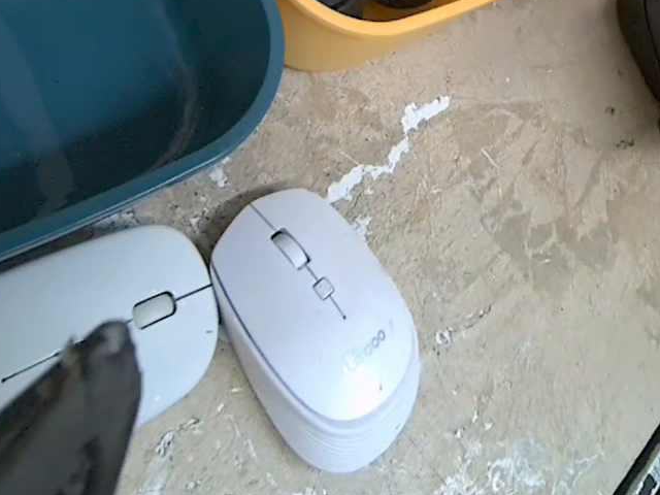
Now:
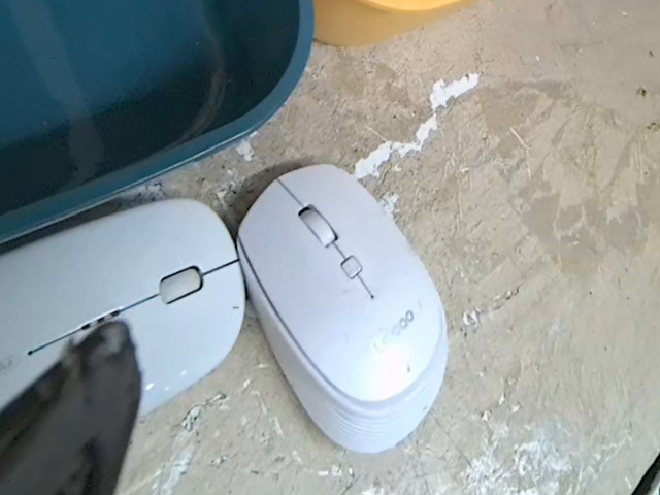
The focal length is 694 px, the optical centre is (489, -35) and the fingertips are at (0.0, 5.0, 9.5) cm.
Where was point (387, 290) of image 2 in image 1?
[359, 310]
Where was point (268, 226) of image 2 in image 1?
[241, 250]
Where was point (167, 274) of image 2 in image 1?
[140, 300]
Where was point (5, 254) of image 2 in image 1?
out of view
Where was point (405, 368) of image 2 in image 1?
[378, 387]
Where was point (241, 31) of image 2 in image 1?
[213, 59]
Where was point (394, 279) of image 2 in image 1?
[366, 300]
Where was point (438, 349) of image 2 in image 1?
[411, 368]
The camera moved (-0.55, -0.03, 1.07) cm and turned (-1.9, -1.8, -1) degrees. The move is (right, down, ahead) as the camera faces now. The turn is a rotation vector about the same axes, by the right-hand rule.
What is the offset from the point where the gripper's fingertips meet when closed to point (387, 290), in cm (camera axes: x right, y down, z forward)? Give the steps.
Same point in image 1: (359, 310)
Lens distortion: small, but non-square pixels can throw off triangulation
Estimated depth ~ 25.7 cm
Right of the camera ~ -3.8 cm
Down from the camera ~ 11.3 cm
From the fingertips = (right, down, depth) - fingertips = (-3.8, 11.3, 25.7) - (0.0, 5.0, 9.5) = (-3.8, 6.3, 16.2) cm
Between the fingers? no
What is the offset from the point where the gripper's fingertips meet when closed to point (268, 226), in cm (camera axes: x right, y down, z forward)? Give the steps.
Same point in image 1: (241, 250)
Lens distortion: small
Corrected for the turn = (241, 250) rotated by (1.9, 1.8, 1) degrees = (264, 217)
Disparity in y = 217 - 226 = -9 px, too small to triangulate
Estimated depth ~ 25.7 cm
Right of the camera ~ -8.2 cm
Down from the camera ~ 9.1 cm
From the fingertips = (right, down, depth) - fingertips = (-8.2, 9.1, 25.7) - (0.0, 5.0, 9.5) = (-8.2, 4.1, 16.2) cm
Between the fingers? no
